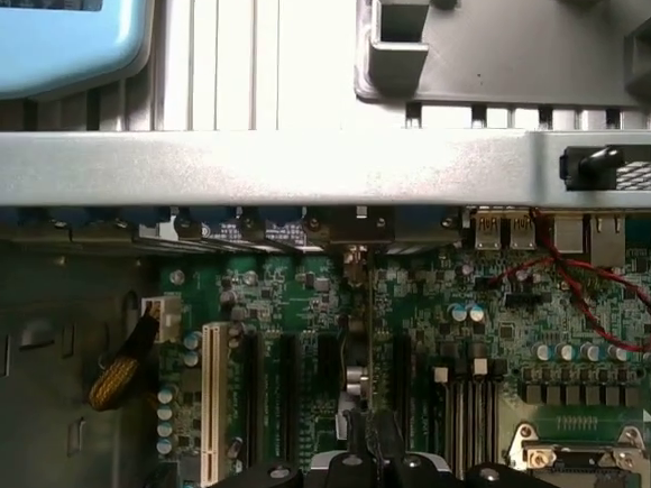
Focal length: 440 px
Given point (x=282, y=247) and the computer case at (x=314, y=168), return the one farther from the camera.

point (x=282, y=247)

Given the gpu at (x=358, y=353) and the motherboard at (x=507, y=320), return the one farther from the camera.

motherboard

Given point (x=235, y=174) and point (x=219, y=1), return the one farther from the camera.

point (x=219, y=1)

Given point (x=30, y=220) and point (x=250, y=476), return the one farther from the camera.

point (x=30, y=220)

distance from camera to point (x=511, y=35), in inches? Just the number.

10.3

